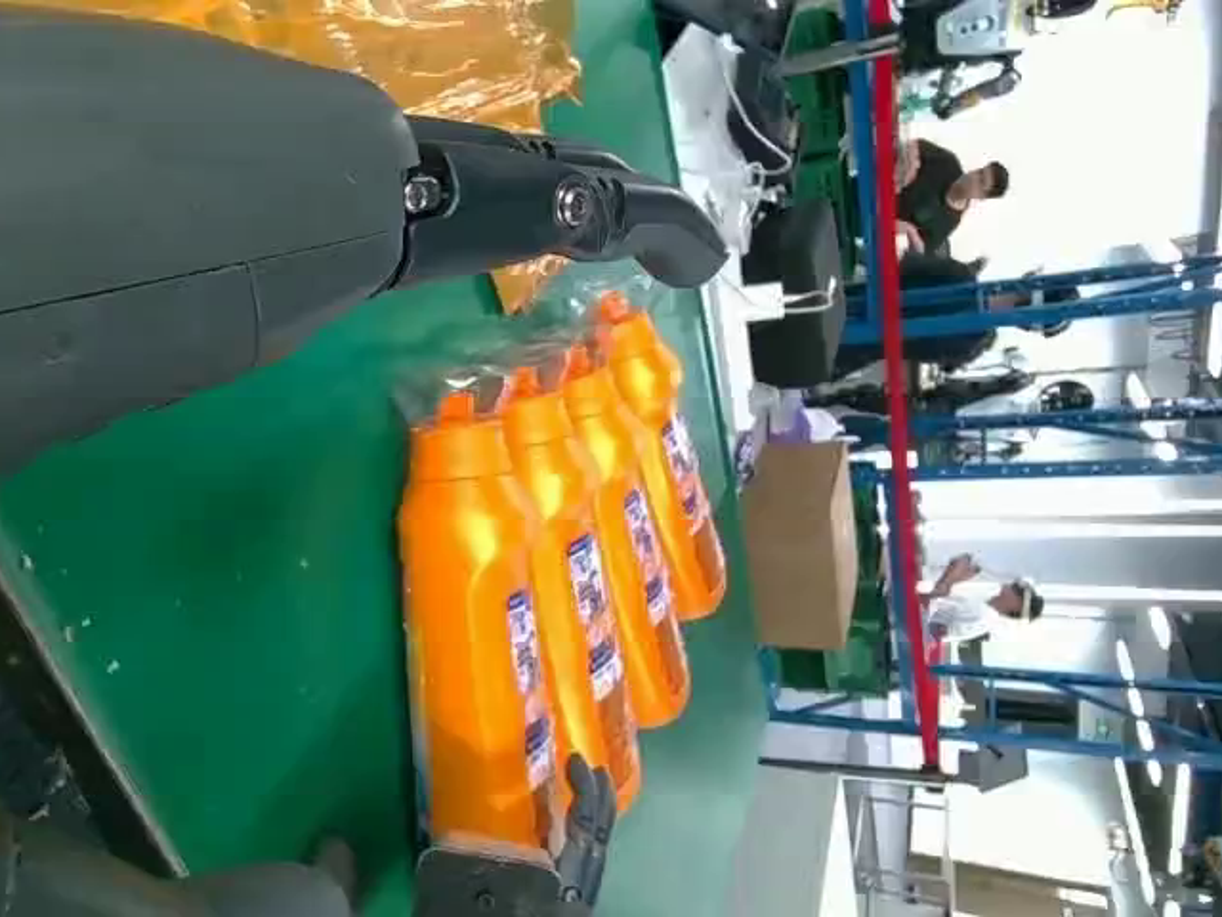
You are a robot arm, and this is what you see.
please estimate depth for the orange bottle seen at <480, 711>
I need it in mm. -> 392 mm
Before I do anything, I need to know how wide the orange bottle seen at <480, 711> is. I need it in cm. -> 6 cm
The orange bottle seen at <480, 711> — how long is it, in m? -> 0.22 m
